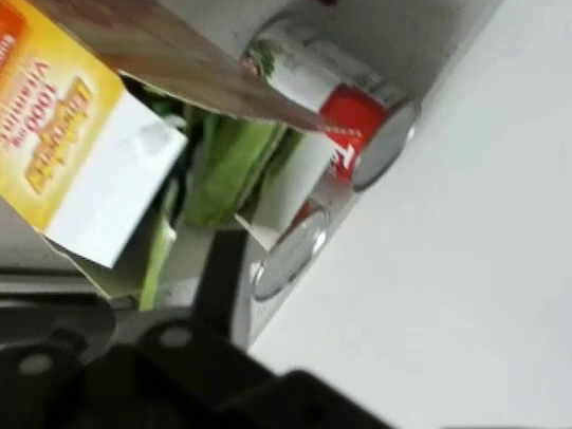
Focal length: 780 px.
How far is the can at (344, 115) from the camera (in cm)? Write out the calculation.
Real size ≈ 12.4 cm
Edges: (249, 44), (397, 155)
Size in pixels = sqrt((397 - 249)^2 + (155 - 44)^2) = 185 px
Distance = focal length * real size / size in pixels = 780 * 12.4 / 185 = 52.3 cm
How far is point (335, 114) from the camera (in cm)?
48.4
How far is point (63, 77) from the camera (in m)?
0.272
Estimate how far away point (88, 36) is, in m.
0.277
